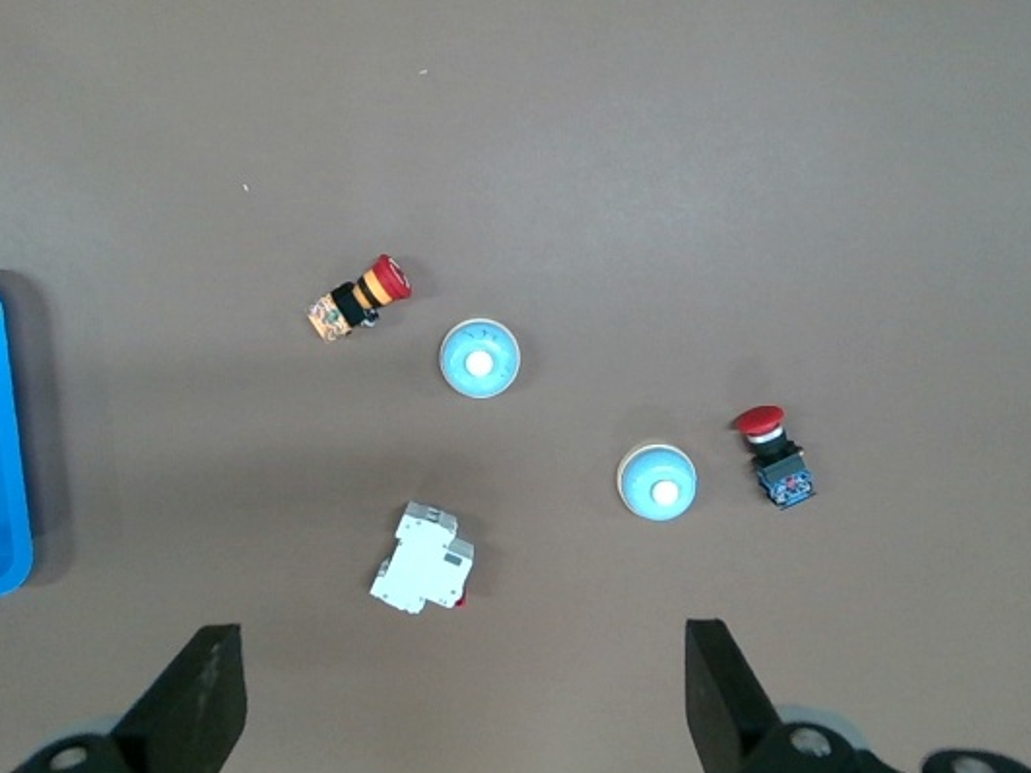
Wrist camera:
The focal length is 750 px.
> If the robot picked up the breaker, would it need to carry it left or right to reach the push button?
right
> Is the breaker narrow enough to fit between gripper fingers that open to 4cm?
No.
